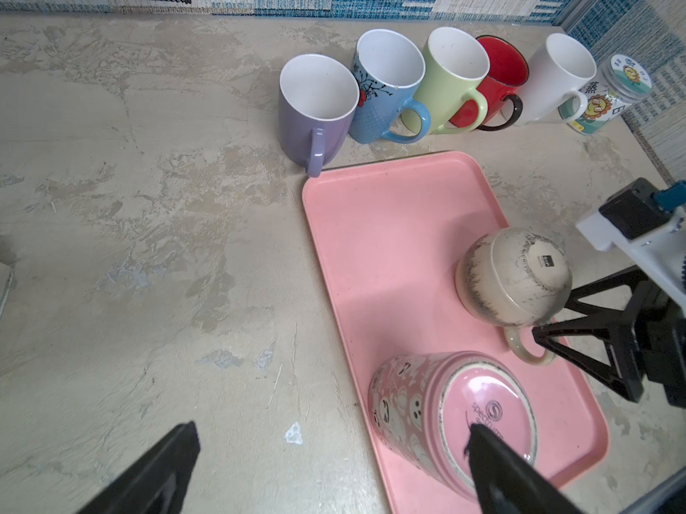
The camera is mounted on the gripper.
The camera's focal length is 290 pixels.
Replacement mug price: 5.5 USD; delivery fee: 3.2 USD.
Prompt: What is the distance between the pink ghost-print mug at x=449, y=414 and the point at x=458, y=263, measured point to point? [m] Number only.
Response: 0.197

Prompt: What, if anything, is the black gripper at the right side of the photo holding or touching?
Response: The black gripper at the right appears to be touching the handle of an upside-down, cream-coloured cup.

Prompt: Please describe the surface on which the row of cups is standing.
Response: The cups are standing on a worn, pale grey-beige surface with scuffed and discoloured patches.

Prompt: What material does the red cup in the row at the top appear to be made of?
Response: The red cup appears to be made of glazed ceramic.

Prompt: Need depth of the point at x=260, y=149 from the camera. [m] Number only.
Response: 0.359

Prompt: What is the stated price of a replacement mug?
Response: 5.5 USD

